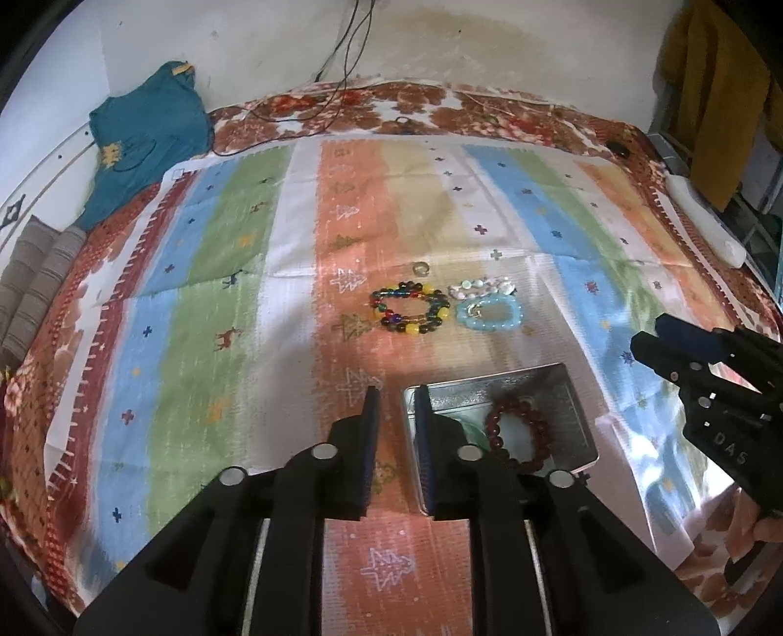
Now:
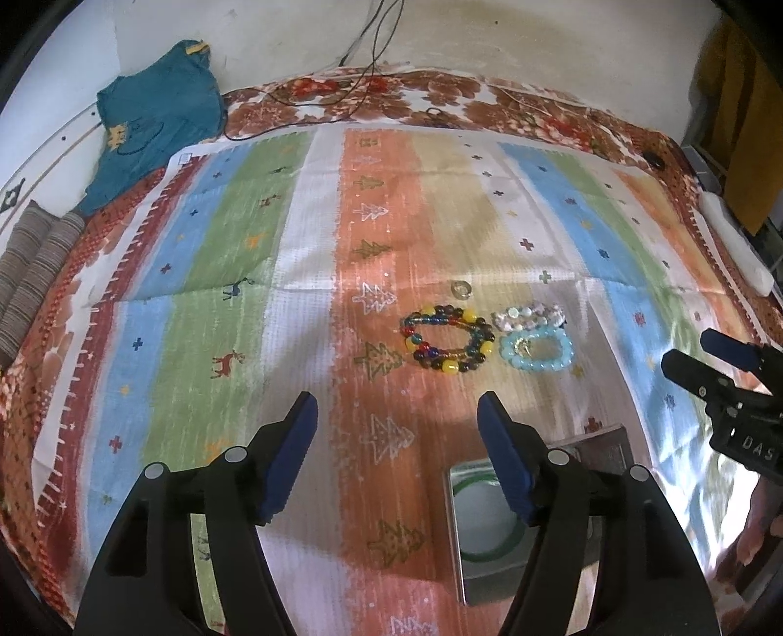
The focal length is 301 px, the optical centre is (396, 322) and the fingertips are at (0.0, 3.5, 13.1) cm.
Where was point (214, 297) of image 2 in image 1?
[214, 286]
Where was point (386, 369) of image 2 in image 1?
[359, 333]
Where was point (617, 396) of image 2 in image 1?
[569, 351]
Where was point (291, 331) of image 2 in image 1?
[280, 309]
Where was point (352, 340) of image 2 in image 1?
[330, 313]
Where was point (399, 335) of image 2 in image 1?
[369, 307]
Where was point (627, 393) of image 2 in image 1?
[579, 349]
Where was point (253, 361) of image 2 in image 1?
[249, 334]
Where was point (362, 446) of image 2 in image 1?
[339, 393]
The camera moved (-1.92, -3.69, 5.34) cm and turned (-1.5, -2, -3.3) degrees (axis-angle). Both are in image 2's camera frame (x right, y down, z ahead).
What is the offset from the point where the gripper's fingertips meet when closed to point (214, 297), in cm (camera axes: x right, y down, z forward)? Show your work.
Match in image 1: (214, 286)
Lens distortion: too large to triangulate
Depth ≈ 26.6 cm
Right of the camera ≈ -18.6 cm
Down from the camera ≈ -2.6 cm
Offset = (right, down, depth) - fingertips = (-18.6, -2.6, 26.6) - (0.0, 3.5, 13.1) = (-18.6, -6.1, 13.5) cm
Would the fingertips close on that exact spot? no
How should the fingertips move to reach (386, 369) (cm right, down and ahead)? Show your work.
Match in image 1: (359, 333)
Lens distortion: small
Without the rotation = (359, 333) rotated by (1.5, 2, 3.3) degrees = (369, 323)
Parallax in y = 323 - 369 = -46 px
Pixels from centre = 323 - 322 = 1 px
Depth = (focal length * move down - pixels from centre * move ahead) / parallax = (301 * (-3.69) - 1 * 5.34) / (-46) = (-1110.69 - 5.34) / (-46) = -1116.03 / (-46) = 24.3 cm
Right of the camera = (x - centre x) * depth / focal length = (386 - 396) * 24.3 / 301 = -0.8 cm
Down from the camera = (y - centre y) * depth / focal length = (369 - 322) * 24.3 / 301 = 3.8 cm
Offset = (right, down, depth) - fingertips = (-0.8, 3.8, 24.3) - (0.0, 3.5, 13.1) = (-0.8, 0.3, 11.2) cm
Would the fingertips close on that exact spot? no
